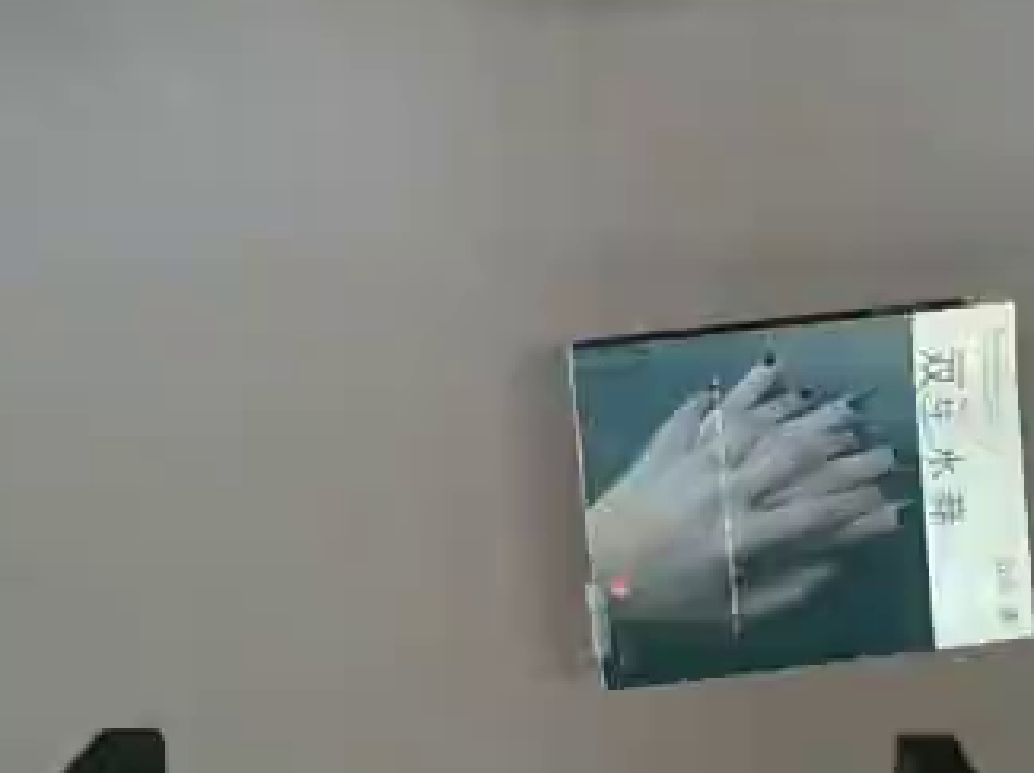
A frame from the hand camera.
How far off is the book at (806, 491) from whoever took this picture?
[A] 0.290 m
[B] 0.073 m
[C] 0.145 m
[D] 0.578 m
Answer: [D]
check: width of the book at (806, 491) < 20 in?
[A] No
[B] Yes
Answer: [B]
